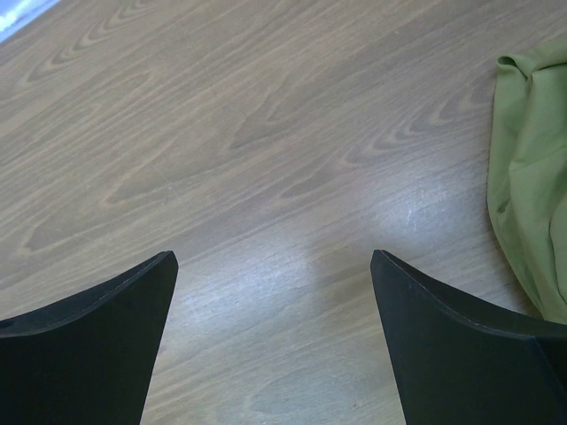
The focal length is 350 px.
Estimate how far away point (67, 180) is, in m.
0.343
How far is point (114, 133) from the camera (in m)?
0.332
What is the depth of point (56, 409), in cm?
7.3
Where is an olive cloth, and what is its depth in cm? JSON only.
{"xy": [526, 198], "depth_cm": 18.6}
